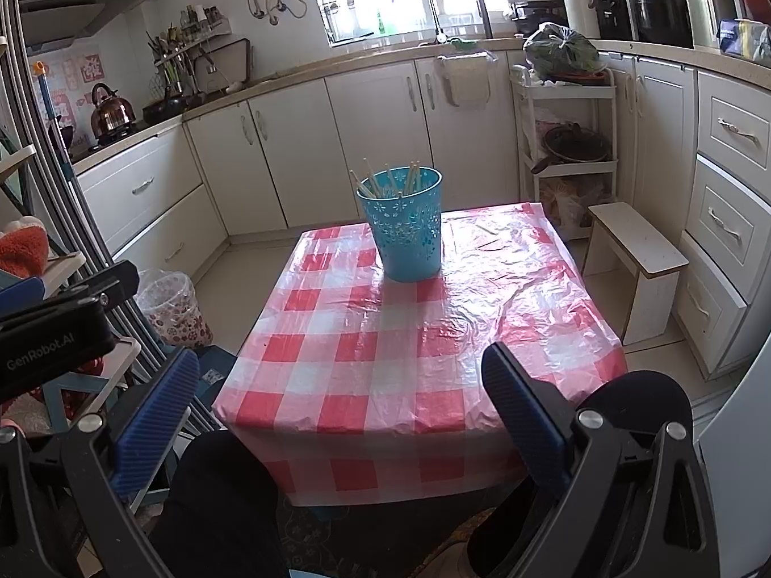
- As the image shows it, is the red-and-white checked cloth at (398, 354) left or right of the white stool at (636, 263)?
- Left
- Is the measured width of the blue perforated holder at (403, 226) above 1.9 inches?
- Yes
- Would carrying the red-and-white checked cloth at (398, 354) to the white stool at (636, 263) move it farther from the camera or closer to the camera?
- Farther
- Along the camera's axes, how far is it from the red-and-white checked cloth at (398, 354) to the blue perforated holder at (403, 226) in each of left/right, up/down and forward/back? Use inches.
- Right 1 inch, then up 7 inches, then forward 3 inches
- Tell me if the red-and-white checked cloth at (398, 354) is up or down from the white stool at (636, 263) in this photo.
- Down
